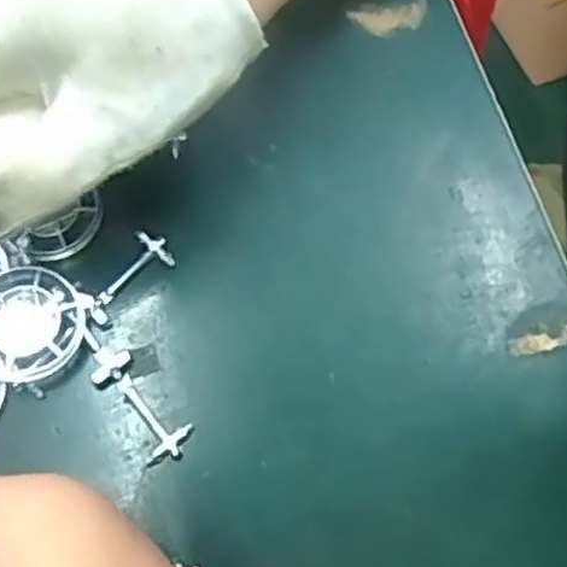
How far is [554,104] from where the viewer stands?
1247 mm

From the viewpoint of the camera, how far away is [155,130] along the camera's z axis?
0.760ft

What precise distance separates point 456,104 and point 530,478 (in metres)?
0.146

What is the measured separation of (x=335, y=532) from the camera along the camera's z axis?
26.5cm

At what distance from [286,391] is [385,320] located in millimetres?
45

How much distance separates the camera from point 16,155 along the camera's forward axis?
8.86 inches

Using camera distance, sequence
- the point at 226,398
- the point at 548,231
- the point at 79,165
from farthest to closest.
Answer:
1. the point at 548,231
2. the point at 226,398
3. the point at 79,165

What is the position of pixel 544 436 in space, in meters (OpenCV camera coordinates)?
(0.089, 0.050, 0.284)

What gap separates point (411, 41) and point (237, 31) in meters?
0.122

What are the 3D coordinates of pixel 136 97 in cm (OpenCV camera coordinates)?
(-4.4, -5.5, 22.4)

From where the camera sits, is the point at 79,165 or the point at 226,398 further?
the point at 226,398

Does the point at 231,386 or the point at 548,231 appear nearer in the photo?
the point at 231,386

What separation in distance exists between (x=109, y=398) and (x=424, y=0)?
21.6cm

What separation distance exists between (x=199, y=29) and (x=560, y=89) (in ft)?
3.746

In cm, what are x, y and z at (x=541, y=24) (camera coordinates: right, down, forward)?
(40.3, -40.7, 120.4)

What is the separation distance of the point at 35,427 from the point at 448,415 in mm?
140

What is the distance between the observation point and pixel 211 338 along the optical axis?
283 millimetres

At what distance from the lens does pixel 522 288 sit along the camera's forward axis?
0.296 meters

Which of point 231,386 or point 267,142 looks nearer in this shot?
point 231,386

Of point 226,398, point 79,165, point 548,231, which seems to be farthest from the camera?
point 548,231

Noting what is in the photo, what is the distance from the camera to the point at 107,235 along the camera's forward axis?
0.286 metres

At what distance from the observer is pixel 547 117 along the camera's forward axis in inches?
49.03

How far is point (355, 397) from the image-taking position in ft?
0.922
